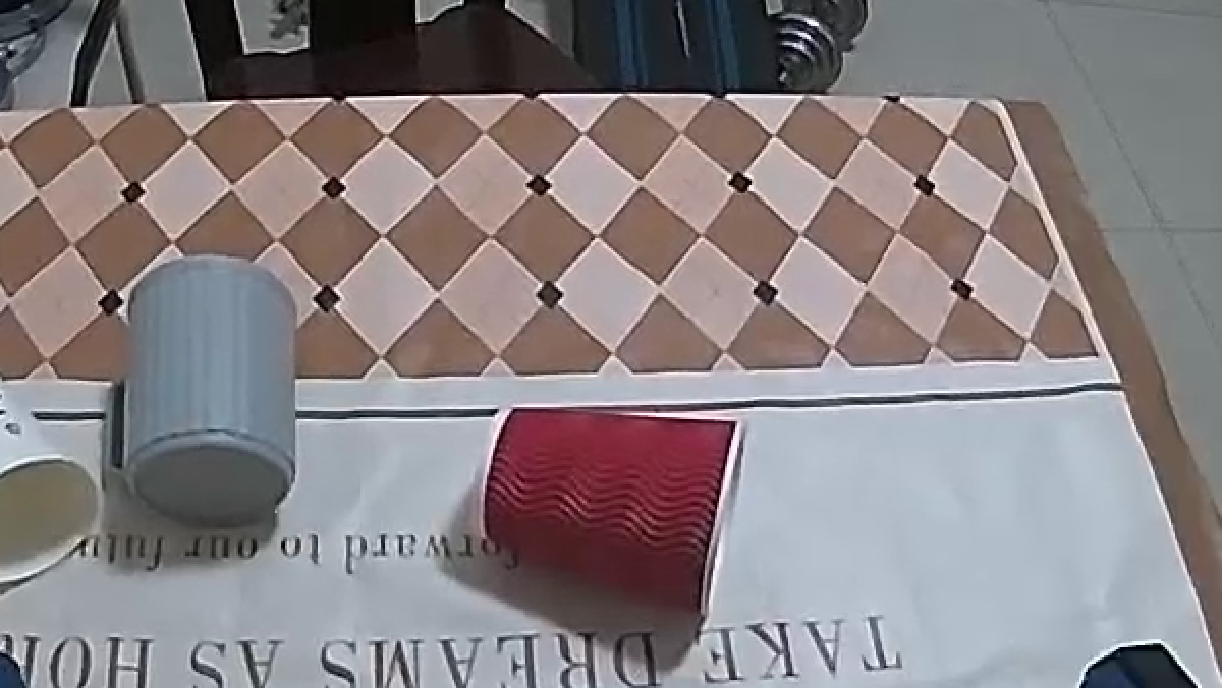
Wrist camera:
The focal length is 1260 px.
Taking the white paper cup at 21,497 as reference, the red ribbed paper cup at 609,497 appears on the right side in the photo.
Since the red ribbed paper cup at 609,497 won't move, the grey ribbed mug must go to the right in the image to meet it.
